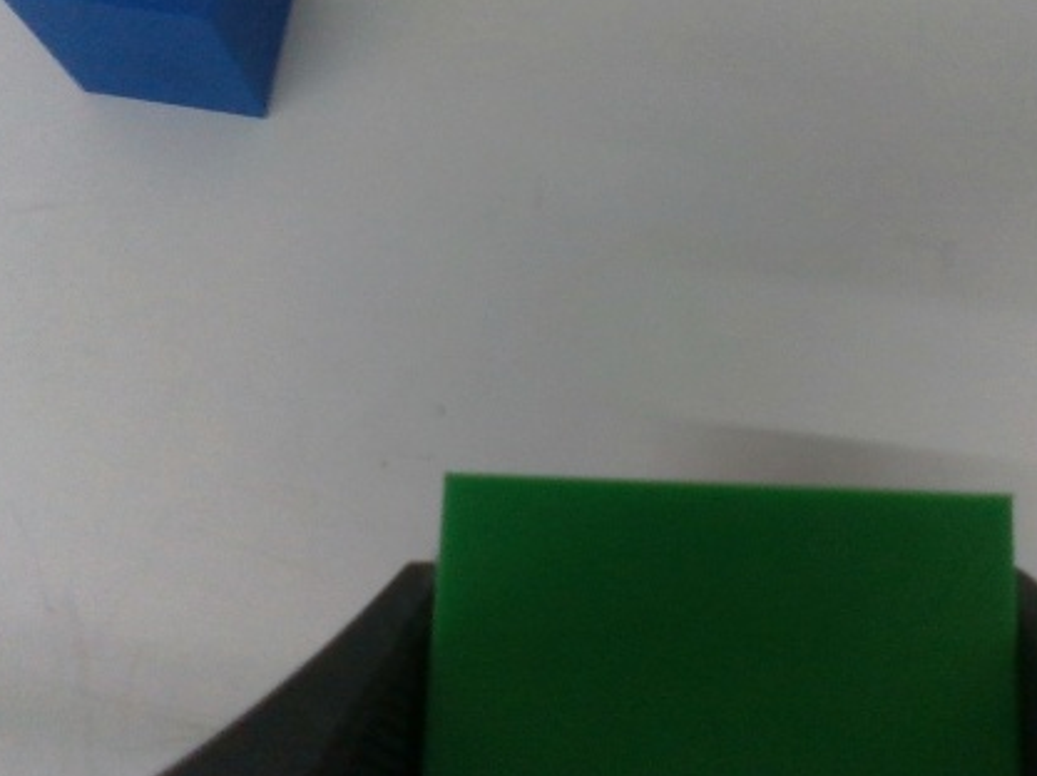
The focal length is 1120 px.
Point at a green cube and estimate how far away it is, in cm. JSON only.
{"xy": [709, 637], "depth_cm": 9.4}
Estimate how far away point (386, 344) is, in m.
0.29
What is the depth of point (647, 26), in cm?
32.7
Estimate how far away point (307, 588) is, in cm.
27.6
